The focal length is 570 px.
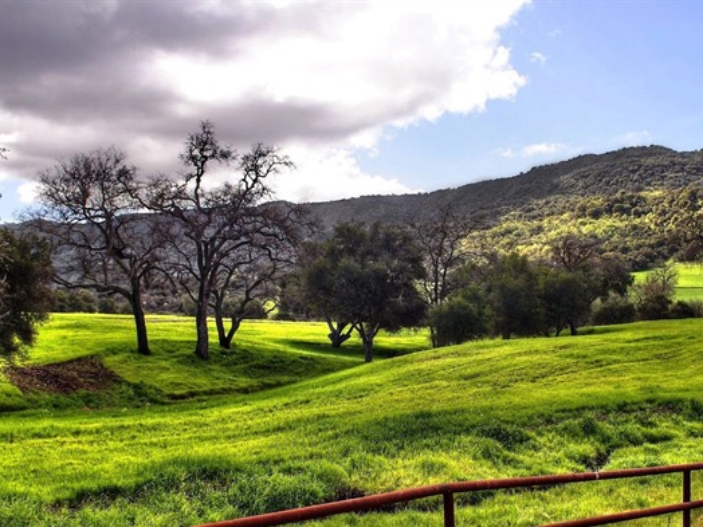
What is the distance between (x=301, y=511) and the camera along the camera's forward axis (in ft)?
12.1

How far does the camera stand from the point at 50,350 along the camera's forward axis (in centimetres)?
4142

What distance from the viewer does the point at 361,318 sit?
2180 inches

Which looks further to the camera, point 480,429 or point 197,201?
point 197,201

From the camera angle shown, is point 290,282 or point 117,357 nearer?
point 117,357

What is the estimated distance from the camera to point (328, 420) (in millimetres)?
20081

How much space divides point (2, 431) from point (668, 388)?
82.8ft

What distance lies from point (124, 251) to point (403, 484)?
37.1 metres

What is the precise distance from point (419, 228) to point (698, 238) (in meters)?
33.0

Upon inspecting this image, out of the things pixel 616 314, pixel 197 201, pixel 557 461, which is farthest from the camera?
pixel 616 314

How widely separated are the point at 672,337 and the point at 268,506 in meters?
37.5

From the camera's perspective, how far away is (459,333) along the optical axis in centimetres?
5425

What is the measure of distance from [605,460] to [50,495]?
1338 cm

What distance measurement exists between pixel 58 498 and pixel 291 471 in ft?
15.1

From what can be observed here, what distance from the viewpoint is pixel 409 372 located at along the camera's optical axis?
31995 mm

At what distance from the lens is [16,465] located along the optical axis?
1445 cm

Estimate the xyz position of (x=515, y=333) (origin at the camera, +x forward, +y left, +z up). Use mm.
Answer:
(57185, -16714, -7094)

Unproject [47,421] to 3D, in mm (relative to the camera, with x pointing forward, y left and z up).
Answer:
(23707, 11936, -6253)

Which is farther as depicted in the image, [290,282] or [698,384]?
[290,282]

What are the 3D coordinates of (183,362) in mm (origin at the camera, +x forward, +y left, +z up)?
(43185, 12248, -7277)

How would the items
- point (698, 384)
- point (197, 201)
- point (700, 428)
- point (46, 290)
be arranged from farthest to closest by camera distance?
point (197, 201) → point (46, 290) → point (698, 384) → point (700, 428)

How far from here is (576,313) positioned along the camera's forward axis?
190 feet

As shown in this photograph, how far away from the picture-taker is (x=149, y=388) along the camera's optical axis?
118 feet
